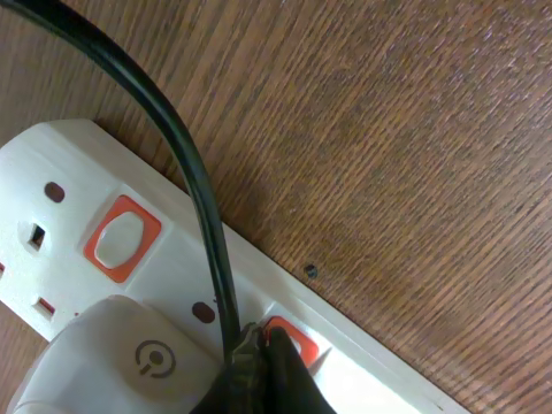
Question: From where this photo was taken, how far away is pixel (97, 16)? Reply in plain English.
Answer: Relative to the camera, pixel (97, 16) sits at a depth of 4.5 inches.

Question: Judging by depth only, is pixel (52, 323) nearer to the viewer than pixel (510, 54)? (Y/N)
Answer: N

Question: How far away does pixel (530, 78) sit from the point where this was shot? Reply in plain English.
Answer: The camera is separated from pixel (530, 78) by 3.4 inches.

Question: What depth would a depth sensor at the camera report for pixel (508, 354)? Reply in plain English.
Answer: From the viewpoint of this photo, pixel (508, 354) is 4.2 inches away.

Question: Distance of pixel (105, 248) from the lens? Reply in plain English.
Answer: From where the picture was taken, pixel (105, 248) is about 4.1 inches away.

